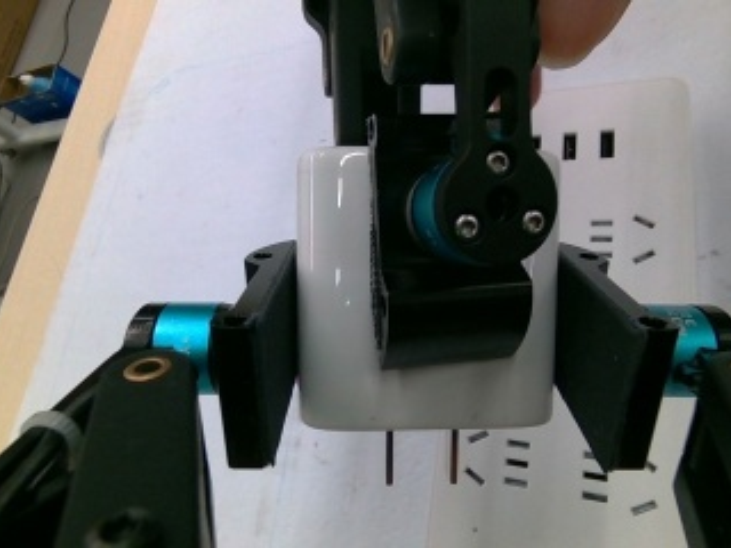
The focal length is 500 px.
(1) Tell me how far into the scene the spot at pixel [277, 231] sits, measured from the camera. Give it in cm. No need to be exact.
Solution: 28 cm.
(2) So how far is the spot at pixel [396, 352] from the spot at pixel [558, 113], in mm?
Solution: 165 mm.
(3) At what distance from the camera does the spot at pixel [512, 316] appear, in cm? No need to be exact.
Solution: 8 cm.
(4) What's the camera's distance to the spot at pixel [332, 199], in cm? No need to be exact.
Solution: 9 cm.
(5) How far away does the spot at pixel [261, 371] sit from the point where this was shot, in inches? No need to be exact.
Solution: 3 in.
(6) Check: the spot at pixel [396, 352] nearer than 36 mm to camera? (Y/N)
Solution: N.
